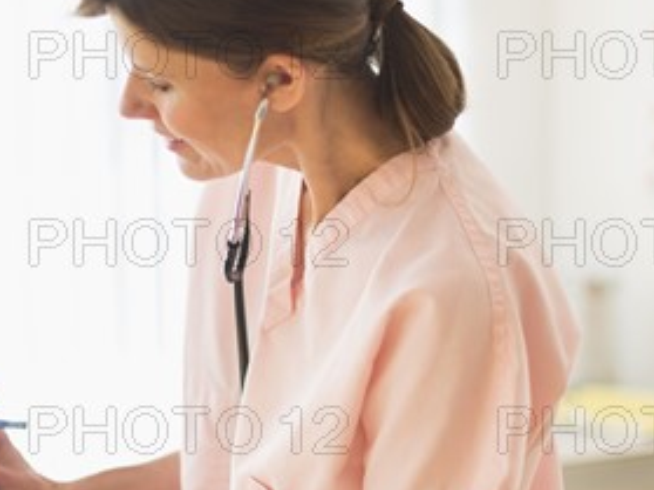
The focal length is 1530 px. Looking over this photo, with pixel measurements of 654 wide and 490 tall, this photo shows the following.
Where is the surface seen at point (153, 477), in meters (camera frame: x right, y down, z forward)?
(-0.18, 0.24, 1.56)

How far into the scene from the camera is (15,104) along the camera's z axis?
2.60 m

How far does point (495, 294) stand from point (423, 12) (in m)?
1.87

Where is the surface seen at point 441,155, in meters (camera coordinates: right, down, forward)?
(0.10, -0.08, 1.31)

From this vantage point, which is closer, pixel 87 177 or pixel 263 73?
pixel 263 73

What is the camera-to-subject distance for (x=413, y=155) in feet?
4.25

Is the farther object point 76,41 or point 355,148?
point 76,41

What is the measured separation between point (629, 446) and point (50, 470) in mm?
1008

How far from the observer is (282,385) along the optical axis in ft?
4.40

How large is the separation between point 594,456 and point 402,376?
4.63 ft

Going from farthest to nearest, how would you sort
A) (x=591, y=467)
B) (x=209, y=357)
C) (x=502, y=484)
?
(x=591, y=467) → (x=209, y=357) → (x=502, y=484)

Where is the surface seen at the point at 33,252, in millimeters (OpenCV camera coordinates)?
(-507, 12, 2632)

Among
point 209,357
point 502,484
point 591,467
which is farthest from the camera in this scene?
point 591,467

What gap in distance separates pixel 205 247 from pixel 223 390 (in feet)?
0.46

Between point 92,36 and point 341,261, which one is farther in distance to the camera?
point 92,36

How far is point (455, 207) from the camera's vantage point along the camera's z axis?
125 cm

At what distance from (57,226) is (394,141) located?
56.3 inches

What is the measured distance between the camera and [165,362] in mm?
2790

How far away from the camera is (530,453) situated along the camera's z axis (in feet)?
4.21

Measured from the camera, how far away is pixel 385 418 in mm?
1215

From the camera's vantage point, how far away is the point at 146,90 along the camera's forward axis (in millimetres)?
1266

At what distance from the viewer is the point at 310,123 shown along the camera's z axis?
1.29 meters

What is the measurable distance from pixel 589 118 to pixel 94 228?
105cm
